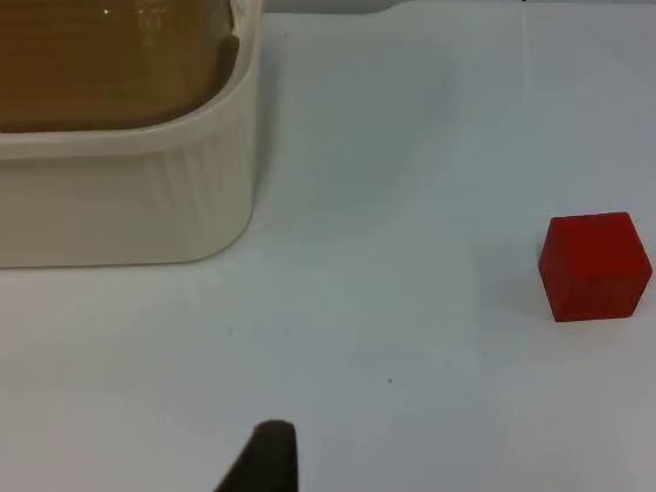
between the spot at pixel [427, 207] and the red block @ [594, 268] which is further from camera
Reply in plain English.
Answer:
Of the spot at pixel [427, 207] and the red block @ [594, 268], the one with the larger depth is the spot at pixel [427, 207].
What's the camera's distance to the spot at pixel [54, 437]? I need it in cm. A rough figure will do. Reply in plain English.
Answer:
The camera sees the spot at pixel [54, 437] at a depth of 42 centimetres.
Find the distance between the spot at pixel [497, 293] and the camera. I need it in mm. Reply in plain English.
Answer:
The spot at pixel [497, 293] sits 484 millimetres from the camera.
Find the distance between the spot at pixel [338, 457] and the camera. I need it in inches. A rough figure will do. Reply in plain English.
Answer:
The spot at pixel [338, 457] has a depth from the camera of 16 inches.
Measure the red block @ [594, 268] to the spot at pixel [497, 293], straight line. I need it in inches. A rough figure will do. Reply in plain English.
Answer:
The direct distance between the red block @ [594, 268] and the spot at pixel [497, 293] works out to 3 inches.
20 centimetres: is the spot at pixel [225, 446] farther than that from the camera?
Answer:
Yes.
